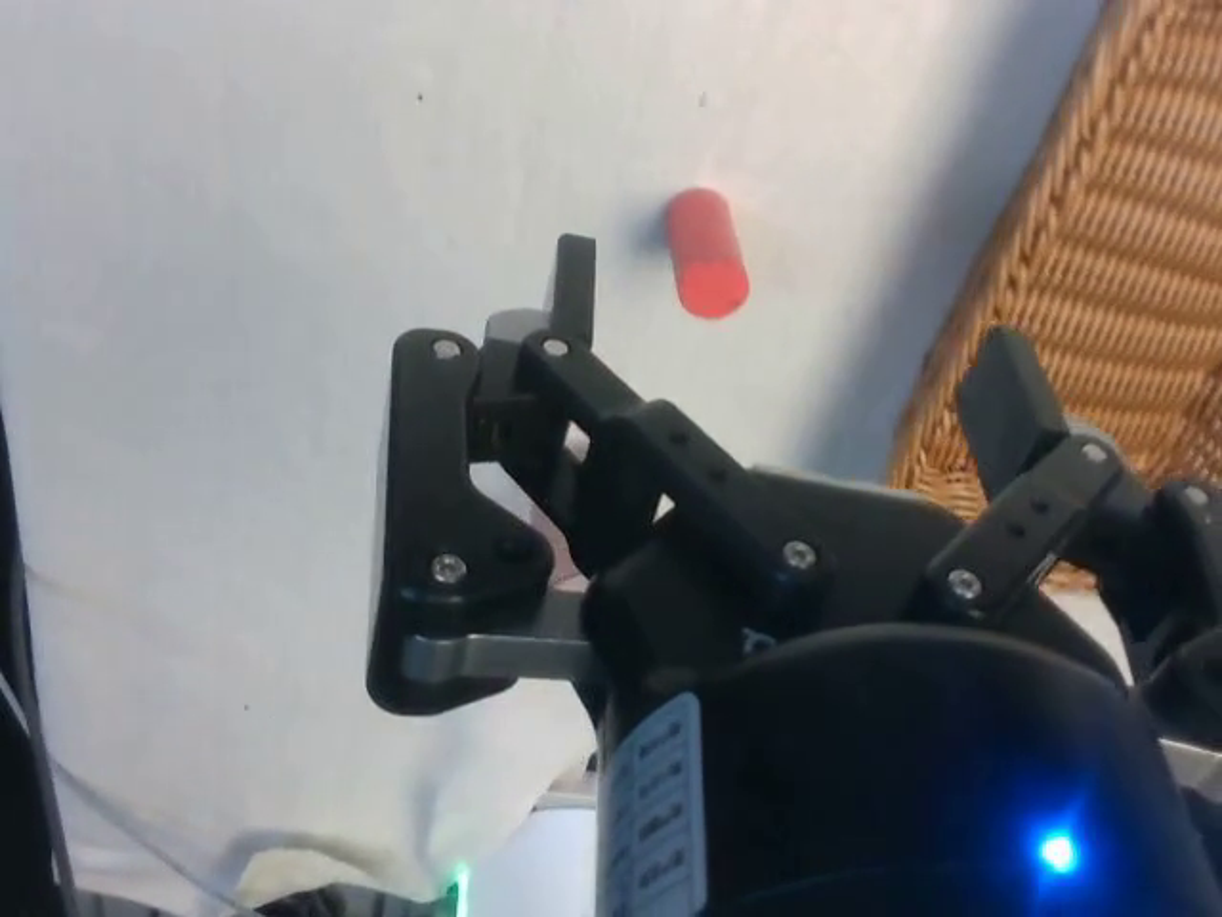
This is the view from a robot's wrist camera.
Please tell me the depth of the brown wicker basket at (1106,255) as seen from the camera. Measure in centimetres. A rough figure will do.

52 centimetres

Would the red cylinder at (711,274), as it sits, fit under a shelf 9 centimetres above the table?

Yes

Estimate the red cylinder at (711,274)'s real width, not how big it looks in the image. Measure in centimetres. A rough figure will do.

3 centimetres

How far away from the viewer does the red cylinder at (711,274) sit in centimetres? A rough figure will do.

46 centimetres

